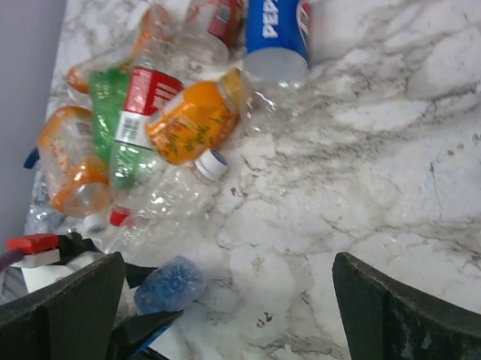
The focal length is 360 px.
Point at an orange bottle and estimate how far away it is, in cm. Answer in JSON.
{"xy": [200, 116], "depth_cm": 36.0}
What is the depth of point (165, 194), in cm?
38.5
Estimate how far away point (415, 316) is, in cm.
7.9
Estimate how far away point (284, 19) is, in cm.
31.1
